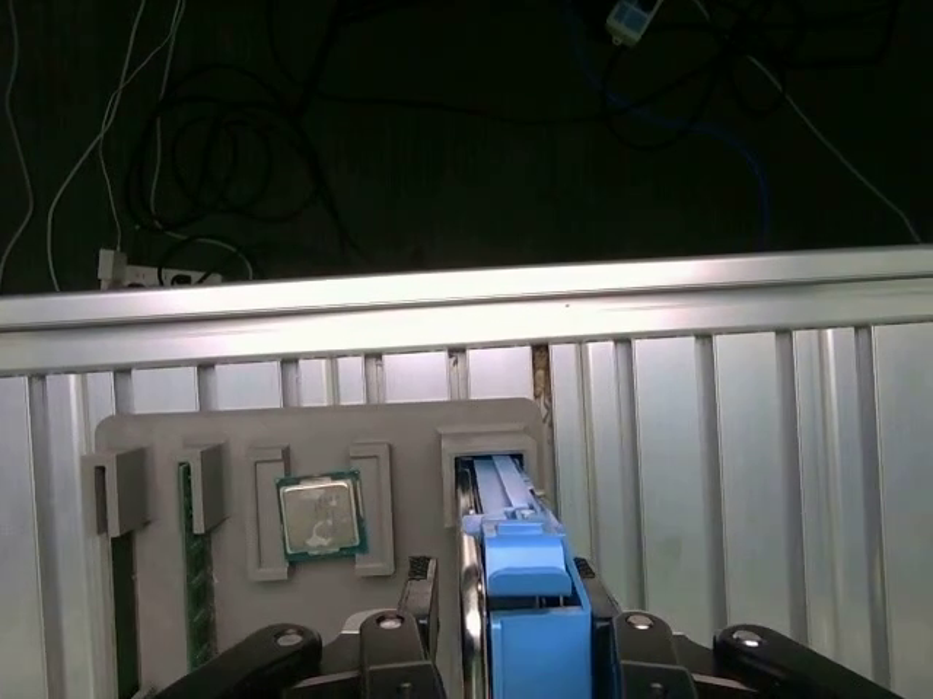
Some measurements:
The green memory stick @ [194, 570] is fixed. To meet it, should the disk @ [518, 581] go farther from the camera or closer to the camera? Reply with one of those two words. Farther.
Imagine the robot picked up the processor chip @ [322, 516] and placed it at the disk @ [518, 581]. Would it have moved the object closer to the camera or farther from the camera? Closer.
Moving the green memory stick @ [194, 570] horizontally to reach the disk @ [518, 581]: right or left? Right.
Horizontally, relative to the disk @ [518, 581], is the processor chip @ [322, 516] left or right in the picture? Left.
Horizontal direction for moving the processor chip @ [322, 516] to the grey fixture plate @ [162, 436]? (left/right) Left.
Is the processor chip @ [322, 516] too wide to fit between the fingers when they open to 20mm? Yes.
